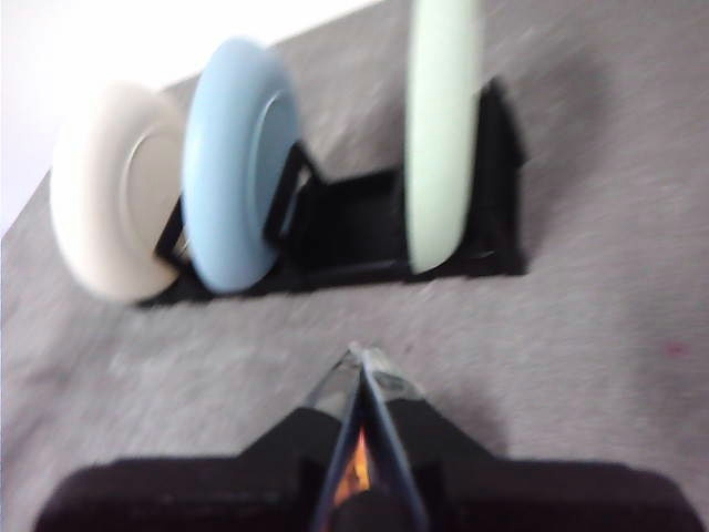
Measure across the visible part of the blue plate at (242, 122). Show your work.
True size ≈ 17.2 cm
Edge pixels: (212, 290), (260, 46)
Size in the image = sqrt((260 - 212)^2 + (290 - 46)^2) = 249 px
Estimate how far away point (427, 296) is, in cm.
36.9
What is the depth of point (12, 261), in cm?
75.3
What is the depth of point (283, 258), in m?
0.405
